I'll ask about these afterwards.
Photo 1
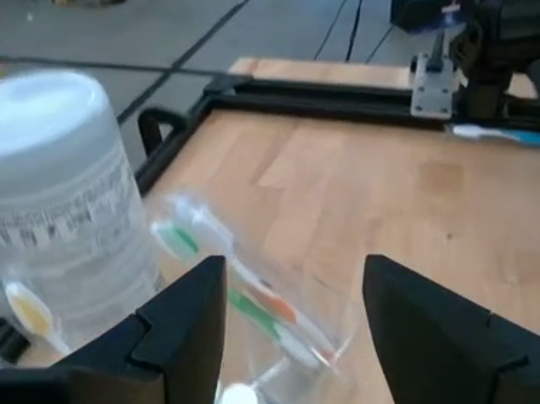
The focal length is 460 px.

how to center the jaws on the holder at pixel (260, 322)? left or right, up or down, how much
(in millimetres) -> left 4 mm, down 127 mm
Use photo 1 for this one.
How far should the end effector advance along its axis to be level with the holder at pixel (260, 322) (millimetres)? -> 156 mm
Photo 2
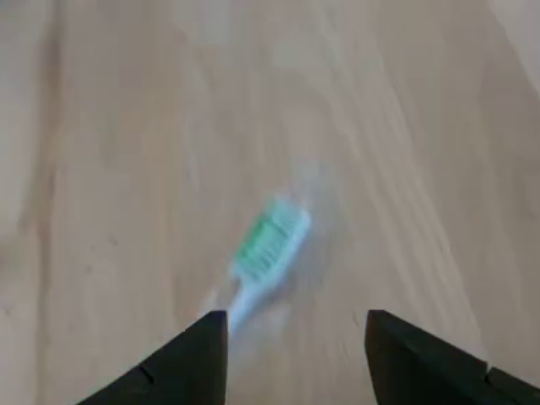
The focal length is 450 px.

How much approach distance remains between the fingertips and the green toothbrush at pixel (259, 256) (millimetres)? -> 39 mm
